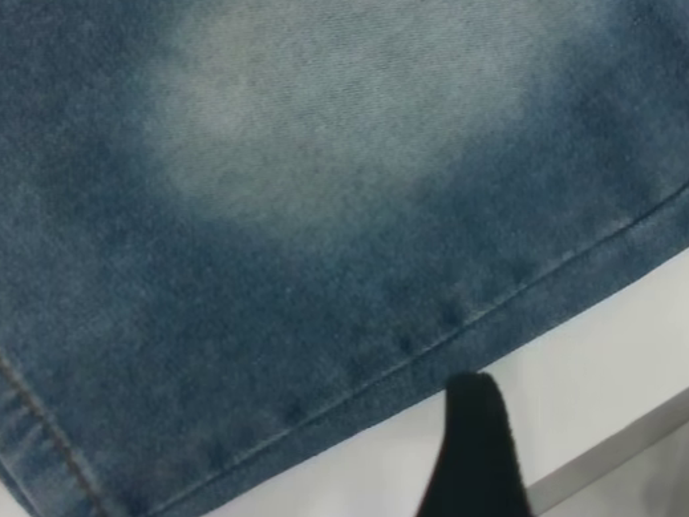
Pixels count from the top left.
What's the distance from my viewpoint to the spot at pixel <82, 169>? 0.227 m
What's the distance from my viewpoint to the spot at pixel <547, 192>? 0.244 m
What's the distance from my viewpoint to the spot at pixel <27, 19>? 0.223 m
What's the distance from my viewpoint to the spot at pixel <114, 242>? 0.230 m
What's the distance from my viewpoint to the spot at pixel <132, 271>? 0.231 m
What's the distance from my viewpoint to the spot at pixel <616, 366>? 0.256 m
